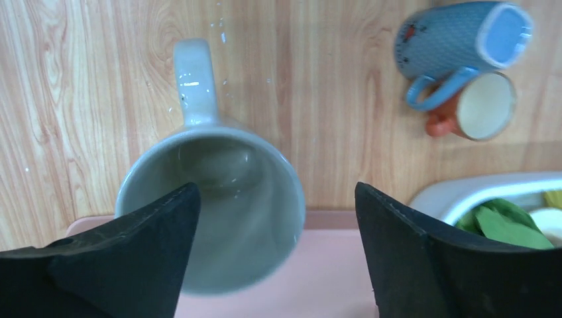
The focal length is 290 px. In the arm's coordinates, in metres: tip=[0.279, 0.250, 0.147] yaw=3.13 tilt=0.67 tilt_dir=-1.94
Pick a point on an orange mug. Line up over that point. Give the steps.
Orange mug: pixel (474, 115)
Spot straight below the gripper: (237, 145)
Offset right in the picture: about 0.216 m
Offset up in the picture: about 0.025 m
Picture right, in the arm's axes = (cos(yaw), sin(yaw)) = (cos(3.13), sin(3.13)) = (-1.000, 0.012)
Picture up, in the arm's axes = (-sin(yaw), cos(yaw)) = (-0.012, -1.000)
Move = offset right * picture right + offset up * picture up = 0.216 * (-1.000, 0.012) + 0.025 * (-0.012, -1.000) = (-0.216, -0.022) m
Goal = tip + move = (0.279, 0.250) + (-0.216, -0.022) = (0.063, 0.228) m
Distance to move = sqrt((-0.216)^2 + (-0.022)^2) = 0.217 m
Lined up before moving (within 0.02 m)? 0.217 >= 0.02, so no
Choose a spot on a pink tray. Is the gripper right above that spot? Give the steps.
Pink tray: pixel (319, 287)
Spot straight below the gripper: (237, 145)
Offset right in the picture: about 0.084 m
Offset up in the picture: about -0.171 m
Picture right, in the arm's axes = (cos(yaw), sin(yaw)) = (cos(3.13), sin(3.13)) = (-1.000, 0.012)
Picture up, in the arm's axes = (-sin(yaw), cos(yaw)) = (-0.012, -1.000)
Move = offset right * picture right + offset up * picture up = 0.084 * (-1.000, 0.012) + (-0.171) * (-0.012, -1.000) = (-0.082, 0.172) m
Goal = tip + move = (0.279, 0.250) + (-0.082, 0.172) = (0.197, 0.422) m
Distance to move = sqrt((-0.082)^2 + 0.172^2) = 0.191 m
Lined up (within 0.02 m)? 0.191 >= 0.02, so no
